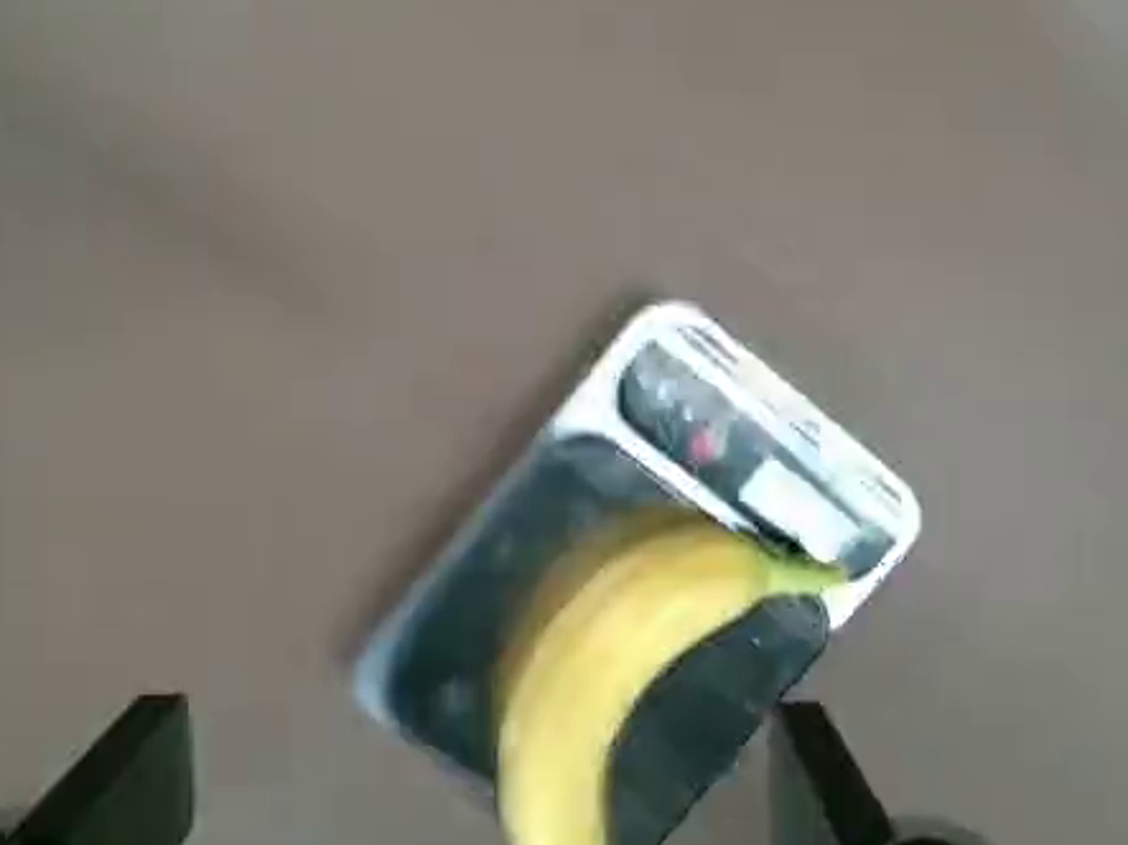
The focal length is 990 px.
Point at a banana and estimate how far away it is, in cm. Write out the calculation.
Position in the image: (645, 589)
Edge pixels: (506, 833), (729, 530)
Apparent size = √((729 − 506)² + (833 − 530)²) = 376 px
True size ≈ 13.7 cm
Distance from the camera = focal length × true size / apparent size = 990 × 13.7 / 376 = 36.1 cm
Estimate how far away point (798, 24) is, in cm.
37.1
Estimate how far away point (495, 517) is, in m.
0.374
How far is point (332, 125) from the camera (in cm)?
36.4
